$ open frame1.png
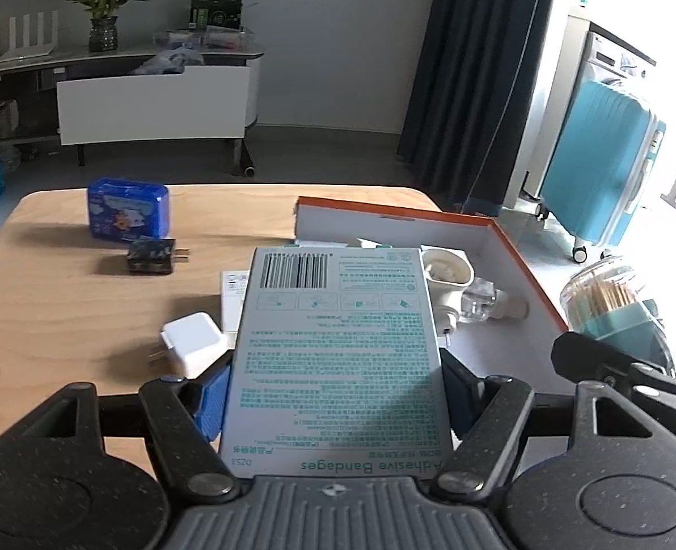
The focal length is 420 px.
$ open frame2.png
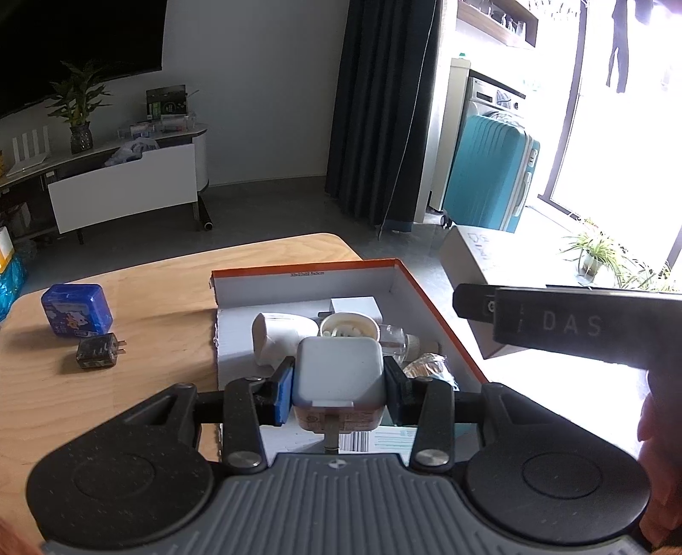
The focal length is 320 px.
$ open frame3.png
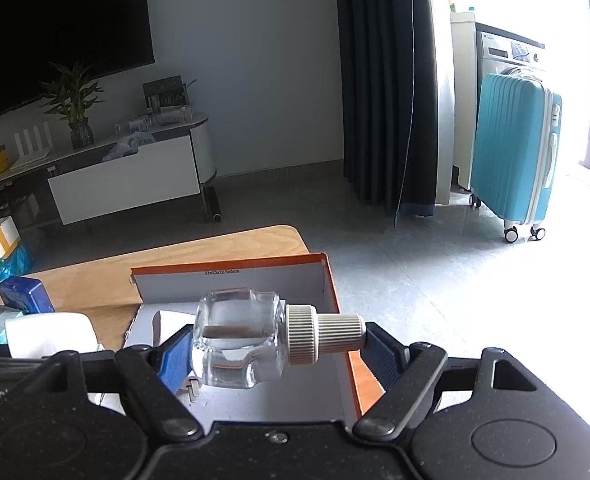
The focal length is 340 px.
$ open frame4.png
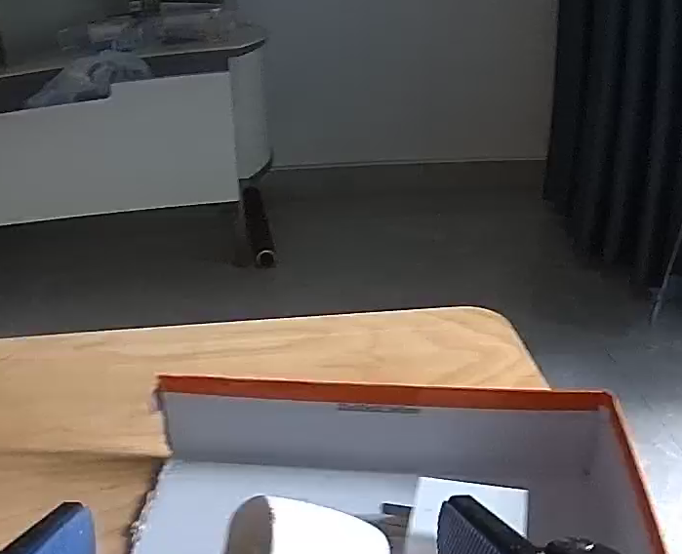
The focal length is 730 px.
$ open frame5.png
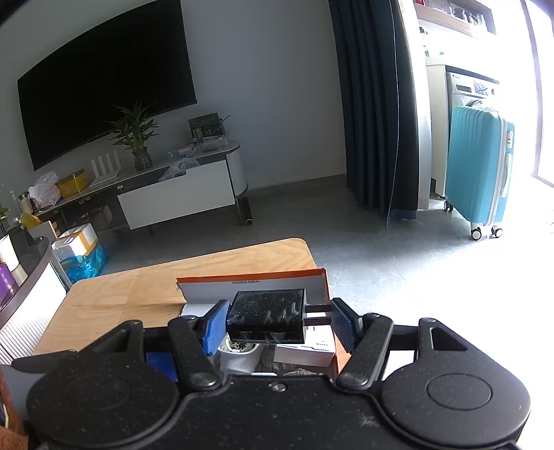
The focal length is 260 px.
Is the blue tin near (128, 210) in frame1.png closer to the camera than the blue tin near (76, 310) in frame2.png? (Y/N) N
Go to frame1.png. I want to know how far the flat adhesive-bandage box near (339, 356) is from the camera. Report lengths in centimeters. 13.3
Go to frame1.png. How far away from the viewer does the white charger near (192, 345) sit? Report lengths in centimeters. 28.2
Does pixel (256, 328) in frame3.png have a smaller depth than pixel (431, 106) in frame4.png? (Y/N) Y
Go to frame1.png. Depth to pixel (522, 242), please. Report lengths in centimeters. 142.3
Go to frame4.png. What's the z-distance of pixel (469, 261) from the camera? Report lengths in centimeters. 146.1
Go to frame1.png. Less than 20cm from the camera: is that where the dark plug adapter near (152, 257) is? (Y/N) N
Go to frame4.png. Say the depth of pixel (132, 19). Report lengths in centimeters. 131.6
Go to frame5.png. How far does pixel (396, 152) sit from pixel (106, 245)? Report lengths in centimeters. 170.9
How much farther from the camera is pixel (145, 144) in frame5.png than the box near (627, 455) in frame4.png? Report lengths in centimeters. 109.7
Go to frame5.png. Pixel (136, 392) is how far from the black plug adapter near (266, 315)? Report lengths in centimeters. 8.1
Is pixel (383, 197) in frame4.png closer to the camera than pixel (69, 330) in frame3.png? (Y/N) N
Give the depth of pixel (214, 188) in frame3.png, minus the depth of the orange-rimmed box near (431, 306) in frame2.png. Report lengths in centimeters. 141.1
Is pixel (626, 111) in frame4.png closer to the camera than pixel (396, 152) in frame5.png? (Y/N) N
